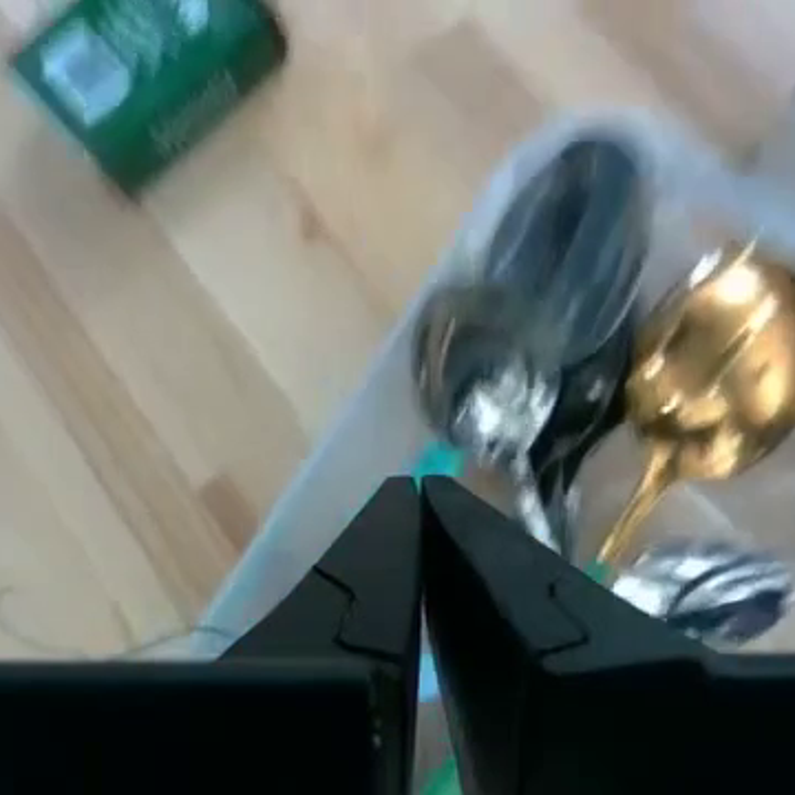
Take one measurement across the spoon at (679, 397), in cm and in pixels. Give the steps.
Real span ~ 3.9 cm
Opposite edges: (636, 354), (750, 468)
Span in the image = sqrt((750 - 636)**2 + (468 - 354)**2) = 161 px
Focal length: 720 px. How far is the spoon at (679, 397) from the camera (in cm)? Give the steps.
Distance = focal length * real span / span in the image = 720 * 3.9 / 161 = 17.4 cm
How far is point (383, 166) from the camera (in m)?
0.252
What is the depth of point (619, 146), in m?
0.155
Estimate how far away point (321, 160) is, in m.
0.255
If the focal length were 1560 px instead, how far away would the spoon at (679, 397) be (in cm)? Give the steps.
Distance = focal length * real span / span in the image = 1560 * 3.9 / 161 = 37.8 cm
